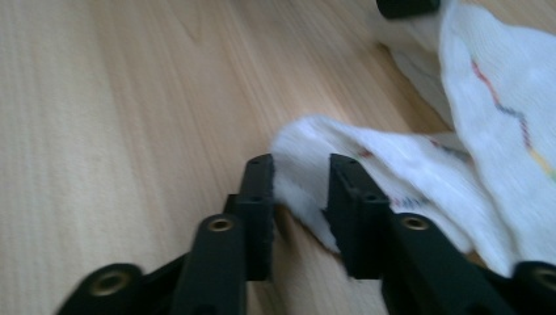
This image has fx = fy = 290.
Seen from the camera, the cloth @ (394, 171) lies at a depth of 9.3 centimeters.
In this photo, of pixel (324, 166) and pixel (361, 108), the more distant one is pixel (361, 108).
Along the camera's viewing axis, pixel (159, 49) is 13.2 centimeters out.
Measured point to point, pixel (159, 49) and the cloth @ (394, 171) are 11.5 centimeters apart.
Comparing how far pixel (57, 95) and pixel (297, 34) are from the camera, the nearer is pixel (57, 95).
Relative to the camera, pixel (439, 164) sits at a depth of 9.5 centimeters.
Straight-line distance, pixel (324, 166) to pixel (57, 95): 10.8 centimeters.
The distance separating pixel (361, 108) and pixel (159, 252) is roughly 11.0 centimeters.
